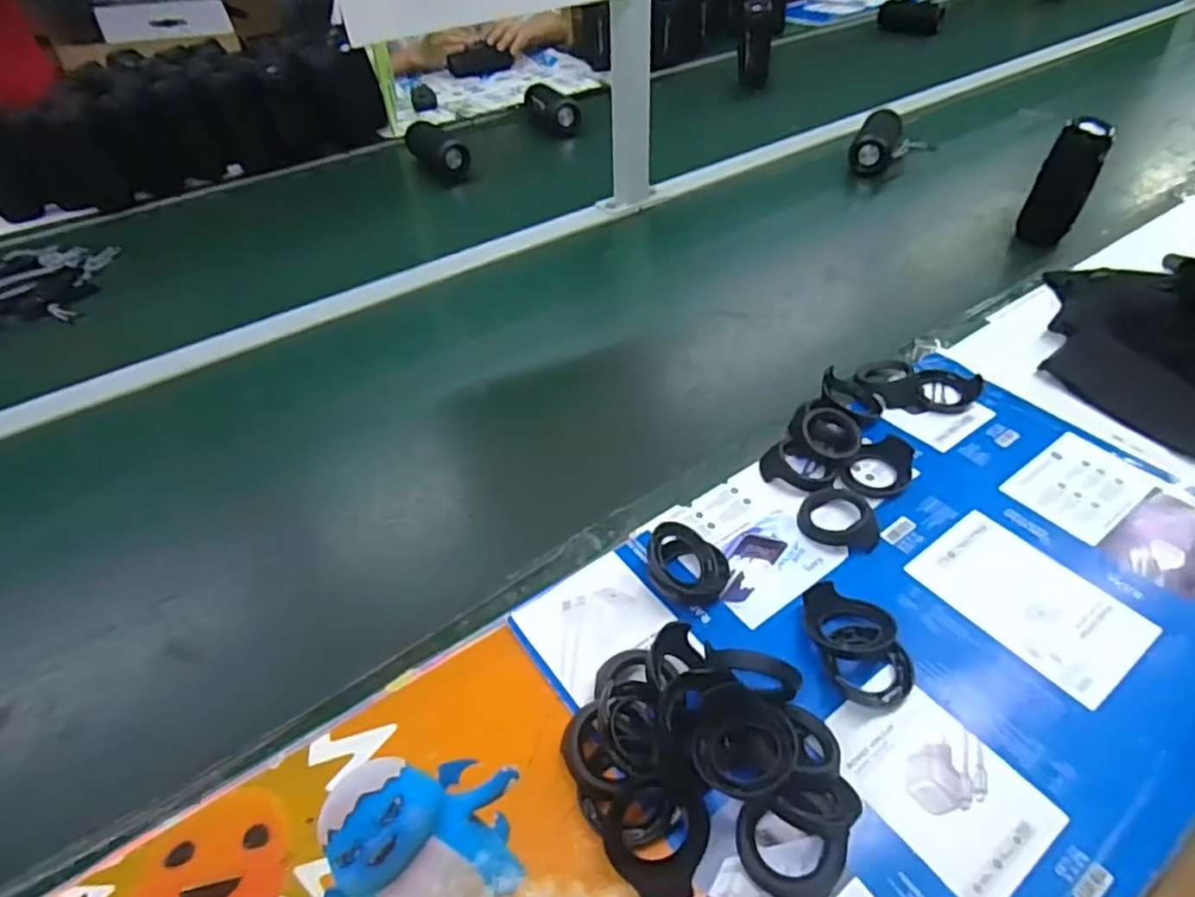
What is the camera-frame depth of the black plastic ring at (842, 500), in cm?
58.1
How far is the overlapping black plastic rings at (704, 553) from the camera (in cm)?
53.6
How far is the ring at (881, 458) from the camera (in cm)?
61.8
